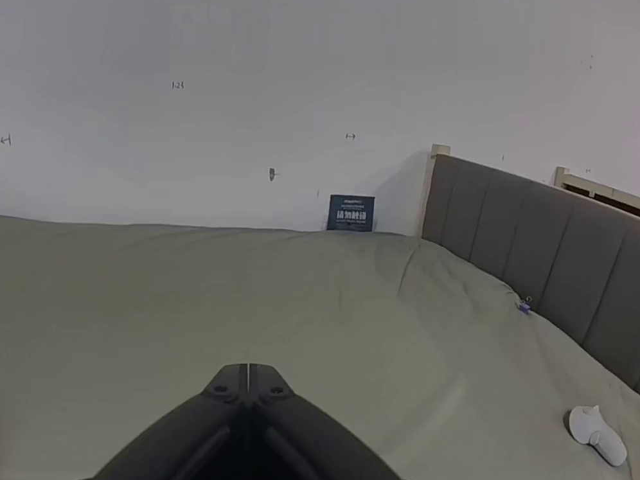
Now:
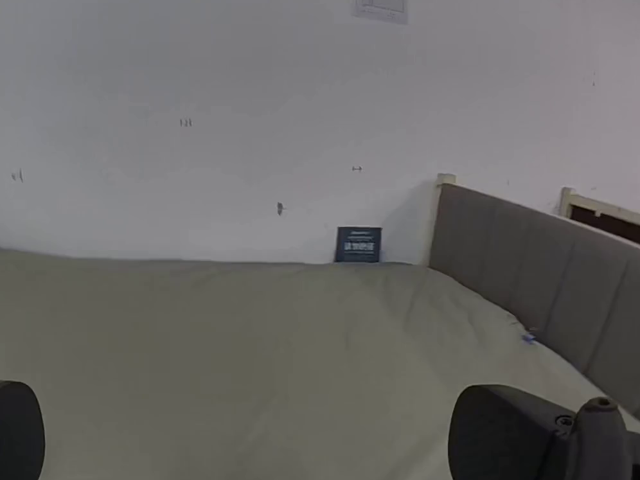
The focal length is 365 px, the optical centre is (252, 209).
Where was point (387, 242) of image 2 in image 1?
[380, 212]
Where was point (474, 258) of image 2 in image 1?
[468, 229]
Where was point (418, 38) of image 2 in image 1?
[415, 9]
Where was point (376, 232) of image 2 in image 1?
[368, 202]
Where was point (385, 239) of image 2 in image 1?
[378, 208]
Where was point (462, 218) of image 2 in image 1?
[456, 189]
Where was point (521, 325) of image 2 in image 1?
[516, 295]
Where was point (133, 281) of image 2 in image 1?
[122, 245]
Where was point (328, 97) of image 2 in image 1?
[323, 63]
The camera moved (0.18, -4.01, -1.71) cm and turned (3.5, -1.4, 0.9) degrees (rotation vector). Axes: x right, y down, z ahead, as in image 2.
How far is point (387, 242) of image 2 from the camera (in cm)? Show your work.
Same point in image 1: (380, 212)
Lens distortion: too large to triangulate
Estimated depth ≈ 134.2 cm
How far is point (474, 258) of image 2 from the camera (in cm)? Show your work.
Same point in image 1: (468, 229)
Lens distortion: too large to triangulate
Estimated depth ≈ 98.0 cm
